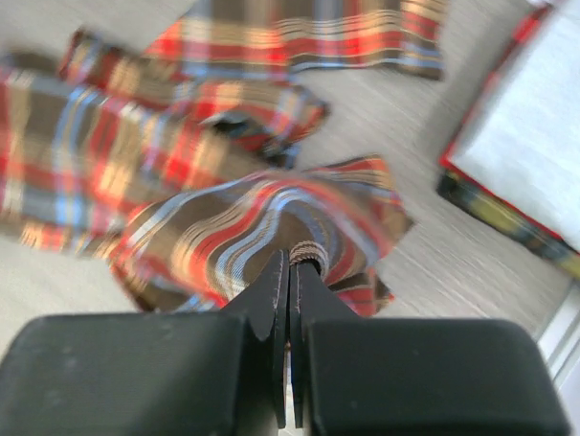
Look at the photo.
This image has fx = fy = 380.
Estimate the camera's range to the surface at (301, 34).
40.4 cm
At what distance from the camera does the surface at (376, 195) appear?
33.8 cm
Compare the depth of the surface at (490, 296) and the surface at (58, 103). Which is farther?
the surface at (490, 296)
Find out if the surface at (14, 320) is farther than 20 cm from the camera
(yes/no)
yes
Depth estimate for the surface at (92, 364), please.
3.2 cm
